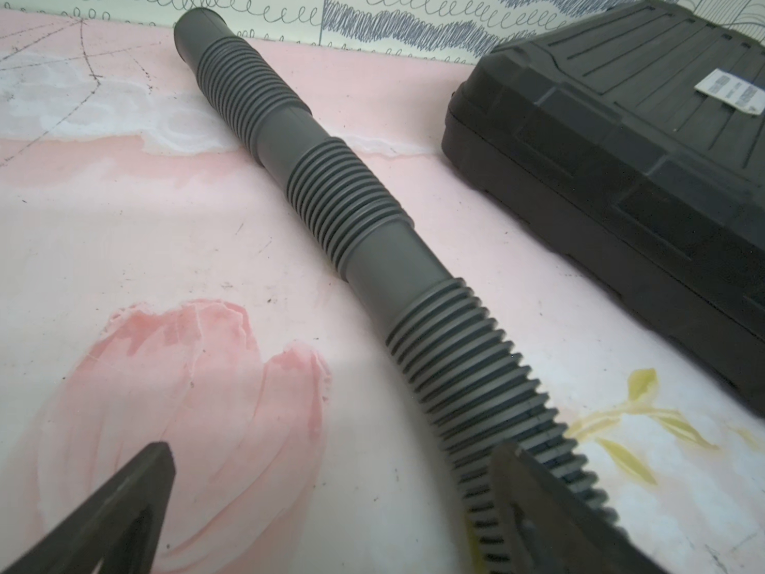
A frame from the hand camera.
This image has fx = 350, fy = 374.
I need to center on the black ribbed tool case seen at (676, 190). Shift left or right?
Right
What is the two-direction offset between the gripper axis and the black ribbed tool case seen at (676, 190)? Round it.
Right by 0.17 m and up by 0.04 m
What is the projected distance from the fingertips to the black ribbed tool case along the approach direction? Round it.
0.11 m
